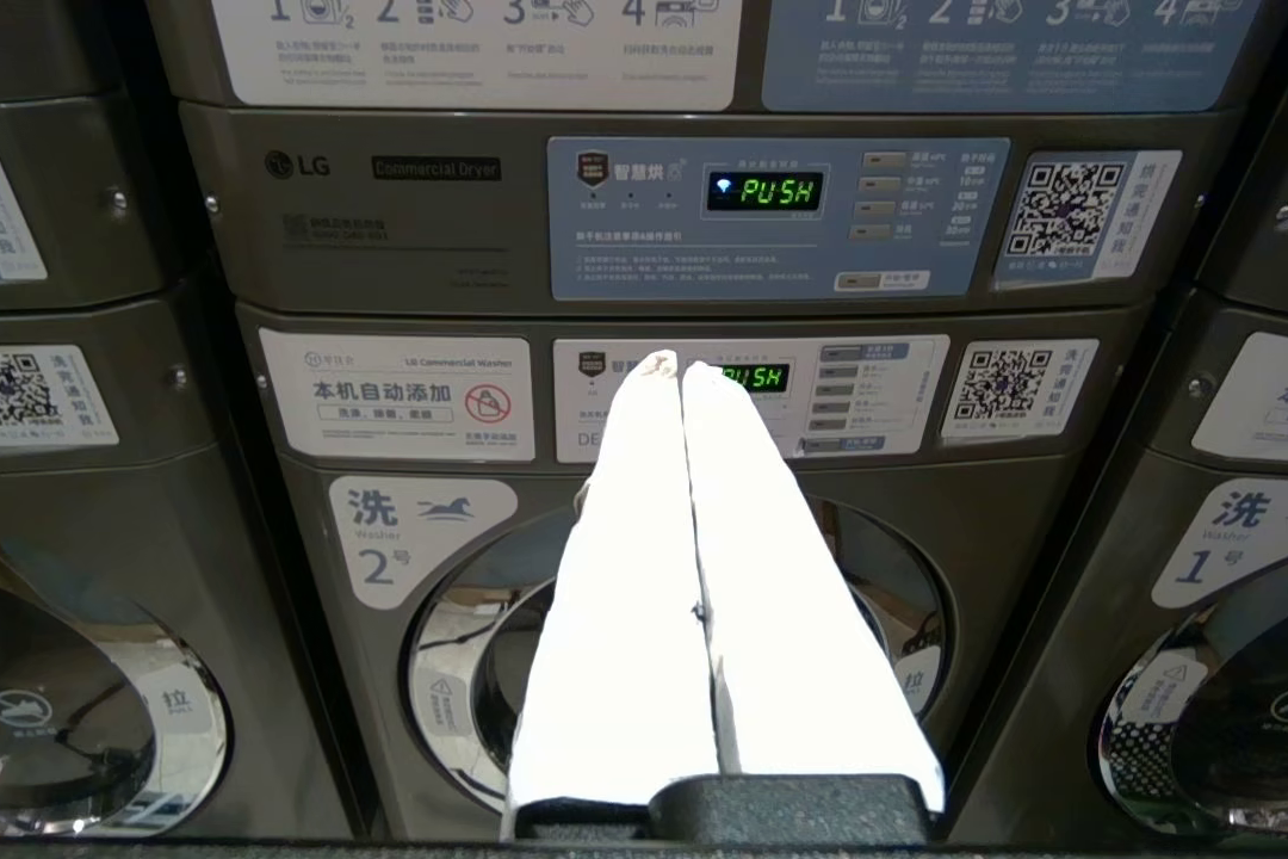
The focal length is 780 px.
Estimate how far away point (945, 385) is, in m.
0.572
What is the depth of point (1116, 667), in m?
0.752
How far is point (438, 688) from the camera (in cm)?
74.9
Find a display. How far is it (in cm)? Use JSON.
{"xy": [780, 191], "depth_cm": 47.4}
